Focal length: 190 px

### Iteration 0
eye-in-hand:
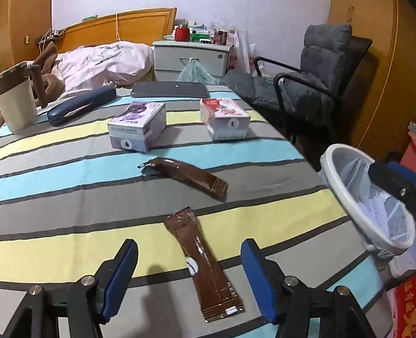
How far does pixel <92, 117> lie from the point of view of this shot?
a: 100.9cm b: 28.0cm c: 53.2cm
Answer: b

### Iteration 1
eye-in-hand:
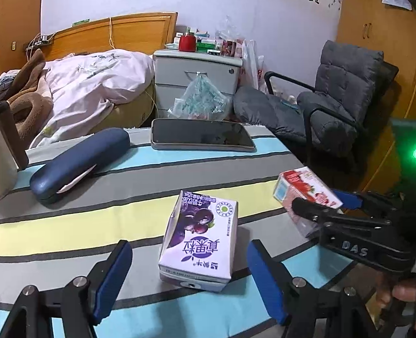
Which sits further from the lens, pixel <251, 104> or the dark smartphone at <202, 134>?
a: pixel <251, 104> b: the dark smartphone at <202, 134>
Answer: a

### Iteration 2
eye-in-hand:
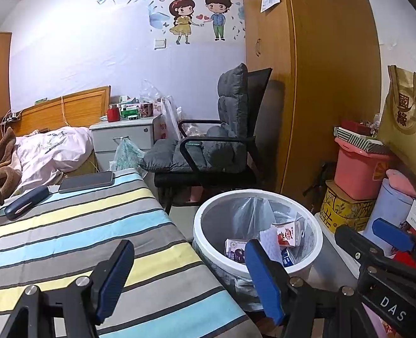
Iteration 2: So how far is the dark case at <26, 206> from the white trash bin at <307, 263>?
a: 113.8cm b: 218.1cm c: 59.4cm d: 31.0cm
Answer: c
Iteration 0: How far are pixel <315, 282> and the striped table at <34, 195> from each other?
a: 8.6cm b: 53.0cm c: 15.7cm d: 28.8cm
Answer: d
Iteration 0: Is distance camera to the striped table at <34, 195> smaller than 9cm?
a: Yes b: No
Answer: b
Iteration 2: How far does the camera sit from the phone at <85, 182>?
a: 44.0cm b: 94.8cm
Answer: a
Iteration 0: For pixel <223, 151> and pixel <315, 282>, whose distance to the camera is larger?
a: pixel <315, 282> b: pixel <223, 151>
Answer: b
